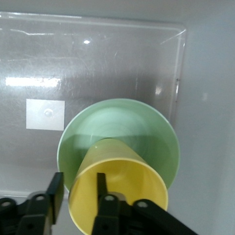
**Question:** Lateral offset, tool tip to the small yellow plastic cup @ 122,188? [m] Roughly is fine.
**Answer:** Probably 0.05 m right.

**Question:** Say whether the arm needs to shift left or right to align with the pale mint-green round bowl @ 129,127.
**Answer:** That's right.

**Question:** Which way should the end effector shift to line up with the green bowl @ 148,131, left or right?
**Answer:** Hmm, right.

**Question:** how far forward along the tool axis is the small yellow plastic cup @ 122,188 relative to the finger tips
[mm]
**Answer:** Approximately 51 mm.

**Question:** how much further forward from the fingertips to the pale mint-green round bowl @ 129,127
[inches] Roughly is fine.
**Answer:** About 3 in along the axis.

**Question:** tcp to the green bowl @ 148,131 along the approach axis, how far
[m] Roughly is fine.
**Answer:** About 0.06 m along the axis.

